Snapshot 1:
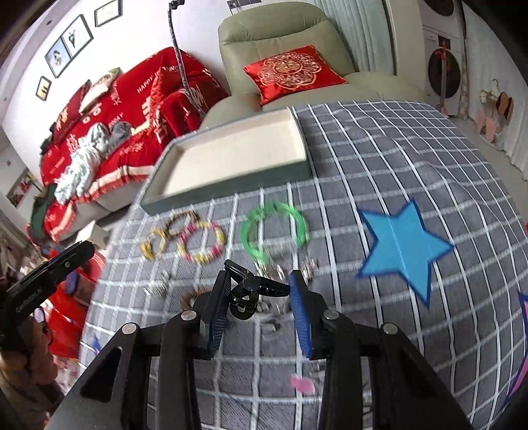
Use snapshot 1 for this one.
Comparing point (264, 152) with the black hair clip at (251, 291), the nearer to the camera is the black hair clip at (251, 291).
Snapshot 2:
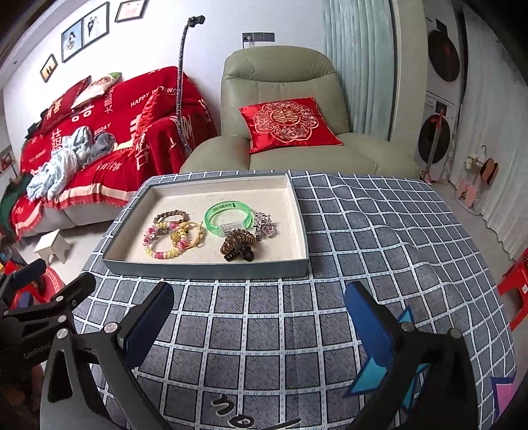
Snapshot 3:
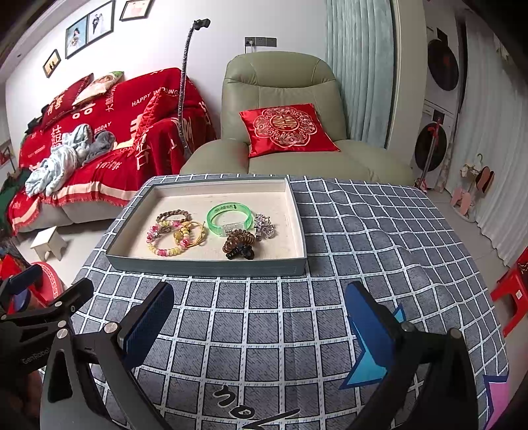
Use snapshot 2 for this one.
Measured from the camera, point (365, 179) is 0.423m away.
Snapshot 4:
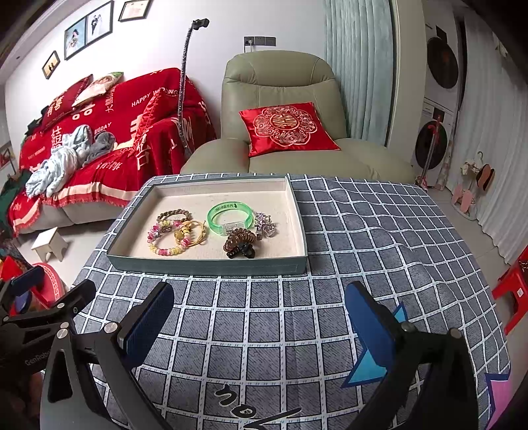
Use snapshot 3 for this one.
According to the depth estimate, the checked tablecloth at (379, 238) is 0.300m from the camera.
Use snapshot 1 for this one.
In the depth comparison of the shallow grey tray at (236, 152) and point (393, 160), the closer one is point (393, 160).
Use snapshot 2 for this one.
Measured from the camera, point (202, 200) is 0.383m away.
